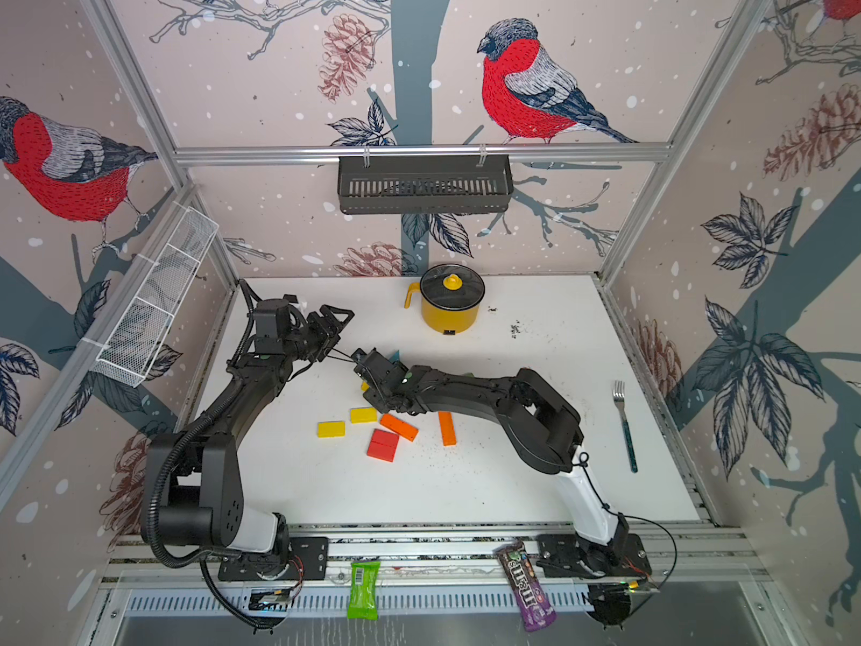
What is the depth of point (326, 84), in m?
0.85
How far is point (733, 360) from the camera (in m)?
0.76
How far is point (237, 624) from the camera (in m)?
0.69
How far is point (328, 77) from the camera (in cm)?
84.6
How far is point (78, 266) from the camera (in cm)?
70.2
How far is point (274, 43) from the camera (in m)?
0.80
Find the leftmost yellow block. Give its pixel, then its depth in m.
(331, 429), 0.920 m
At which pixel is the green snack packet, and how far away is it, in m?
(364, 575), 0.716 m
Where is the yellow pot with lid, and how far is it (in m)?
(450, 297), 1.044 m
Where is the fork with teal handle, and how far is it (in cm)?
(619, 386), 96.2 cm
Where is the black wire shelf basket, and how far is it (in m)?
(397, 184), 1.075 m
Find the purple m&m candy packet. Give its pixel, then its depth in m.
(537, 612), 0.682 m
